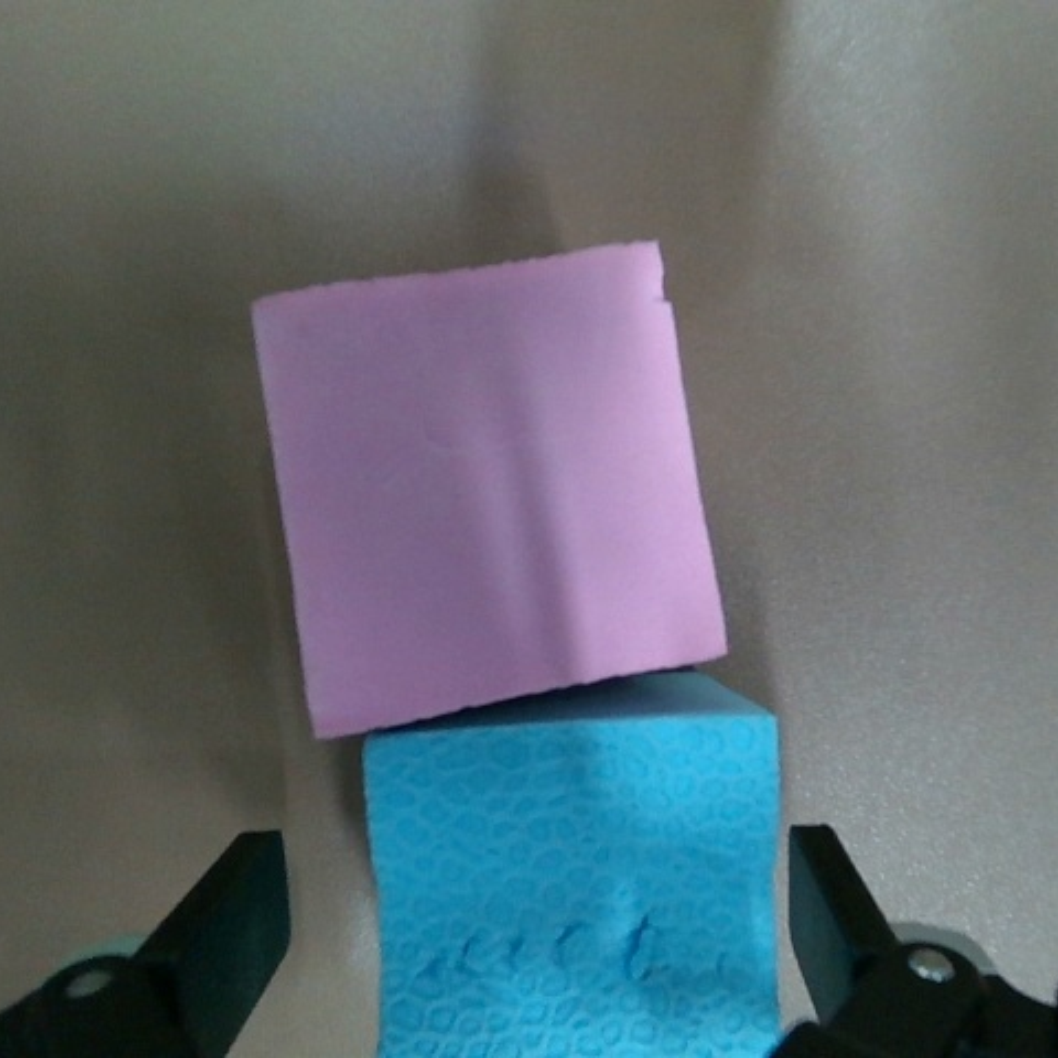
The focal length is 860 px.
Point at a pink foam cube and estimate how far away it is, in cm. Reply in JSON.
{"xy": [481, 424], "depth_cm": 12.4}
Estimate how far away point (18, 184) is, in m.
0.19
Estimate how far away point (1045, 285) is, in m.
0.19
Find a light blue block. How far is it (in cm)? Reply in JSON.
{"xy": [574, 843], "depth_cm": 12.5}
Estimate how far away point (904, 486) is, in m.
0.18
